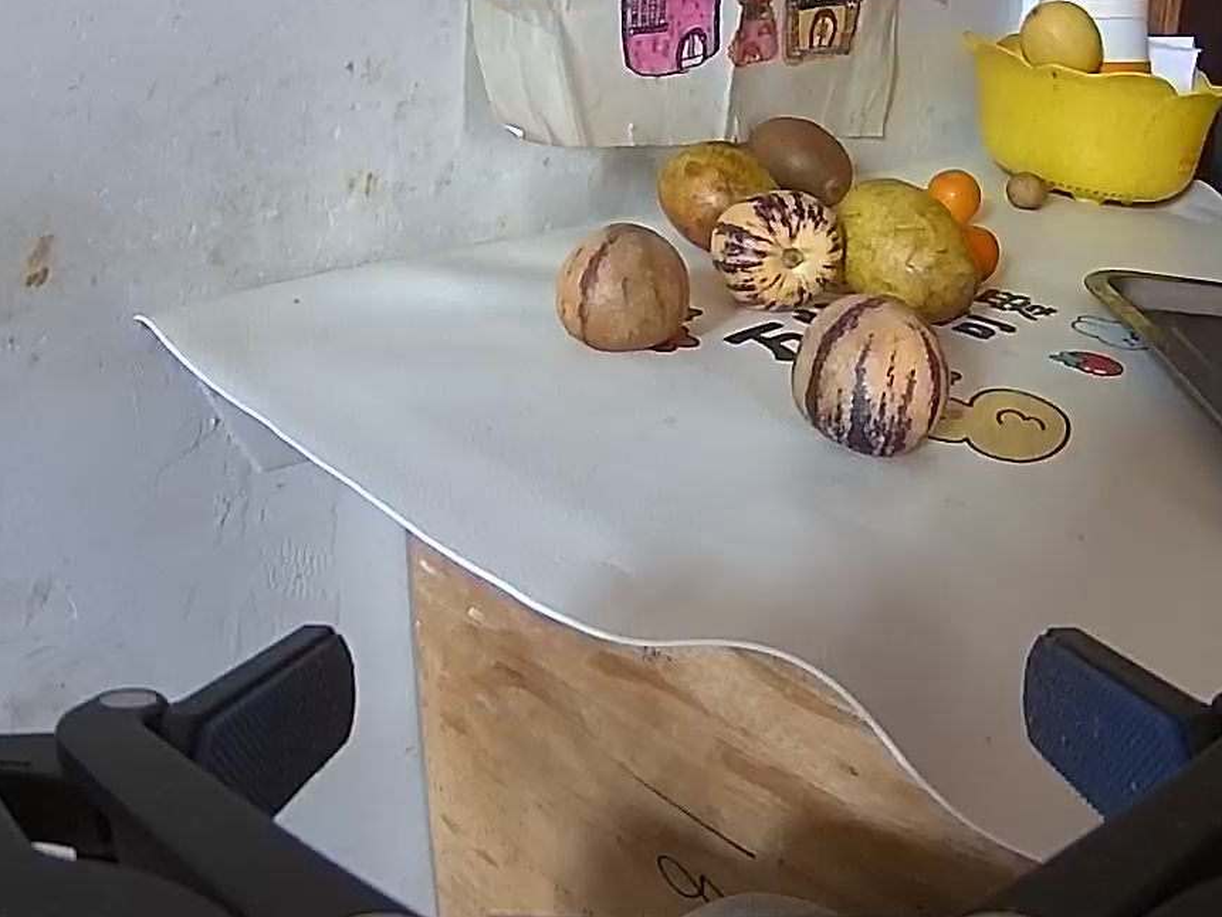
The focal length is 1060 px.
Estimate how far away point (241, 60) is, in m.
0.374
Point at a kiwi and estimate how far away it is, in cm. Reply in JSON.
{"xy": [808, 162], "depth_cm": 59.6}
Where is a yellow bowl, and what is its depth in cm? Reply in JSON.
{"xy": [1116, 136], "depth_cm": 67.6}
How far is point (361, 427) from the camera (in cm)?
30.9
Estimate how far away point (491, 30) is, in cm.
45.5
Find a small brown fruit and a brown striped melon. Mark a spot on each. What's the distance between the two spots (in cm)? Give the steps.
Small brown fruit: at (619, 277), depth ≈ 36.8 cm
Brown striped melon: at (872, 366), depth ≈ 30.7 cm
Gap in the image plane ≈ 8.5 cm
Depth gap = 36.8 - 30.7 = 6.1 cm
Straight-line distance = sqrt(gap in the image plane^2 + depth gap^2) = sqrt(8.5^2 + 6.1^2) = 10.5 cm
